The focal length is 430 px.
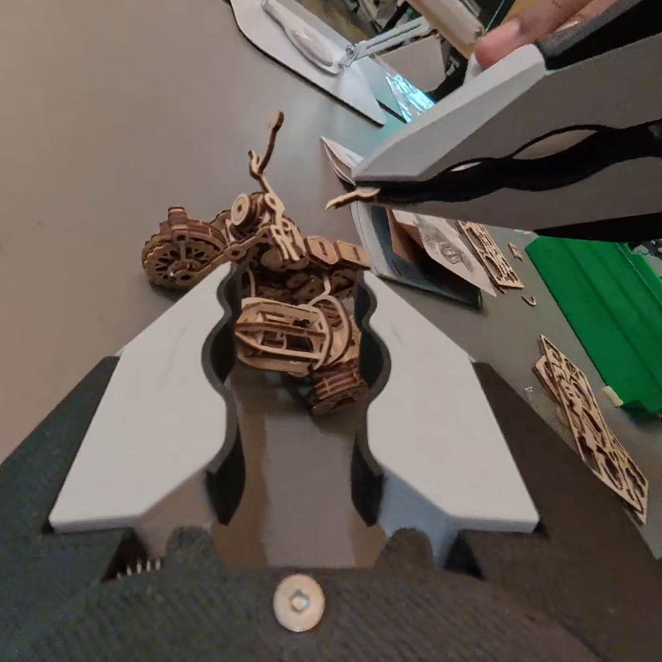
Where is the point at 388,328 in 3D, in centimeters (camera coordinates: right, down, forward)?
(1.3, -0.1, 10.5)

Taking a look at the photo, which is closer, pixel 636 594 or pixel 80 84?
pixel 636 594

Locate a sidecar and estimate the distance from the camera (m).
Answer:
[265, 244], 0.183 m

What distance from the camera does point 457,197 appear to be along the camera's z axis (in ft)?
0.479

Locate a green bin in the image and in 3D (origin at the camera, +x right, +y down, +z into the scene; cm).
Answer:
[623,315], at (37.2, -2.1, 57.3)

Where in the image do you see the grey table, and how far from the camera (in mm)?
(73,79), 225 mm

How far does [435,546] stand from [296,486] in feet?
0.437

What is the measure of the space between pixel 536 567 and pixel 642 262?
2.792 ft

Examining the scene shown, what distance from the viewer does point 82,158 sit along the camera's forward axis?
0.202 m

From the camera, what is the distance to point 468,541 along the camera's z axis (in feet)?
0.212

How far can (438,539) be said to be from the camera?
6.7 centimetres

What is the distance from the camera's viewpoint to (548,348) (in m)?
0.495

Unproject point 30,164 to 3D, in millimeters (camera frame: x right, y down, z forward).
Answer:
(-137, -75, 182)

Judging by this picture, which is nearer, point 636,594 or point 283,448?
point 636,594

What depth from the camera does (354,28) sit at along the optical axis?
13.039 ft

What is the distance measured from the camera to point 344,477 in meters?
0.214

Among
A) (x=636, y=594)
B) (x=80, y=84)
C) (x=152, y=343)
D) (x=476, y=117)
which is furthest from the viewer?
(x=80, y=84)

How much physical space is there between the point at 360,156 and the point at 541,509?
1.416ft

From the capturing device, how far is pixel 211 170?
26.7 centimetres

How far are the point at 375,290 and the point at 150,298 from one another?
11.8 cm
